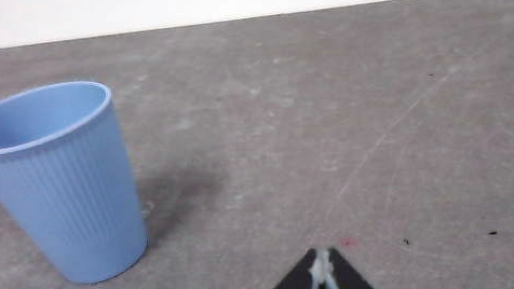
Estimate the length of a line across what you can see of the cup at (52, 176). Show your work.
Physical size ≈ 12.0 cm
Edges: (30, 89), (80, 281)
Size in pixels = √((80 - 30)² + (281 - 89)²) = 198 px
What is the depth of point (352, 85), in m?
0.495
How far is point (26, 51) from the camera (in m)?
0.739
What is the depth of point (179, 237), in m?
0.333
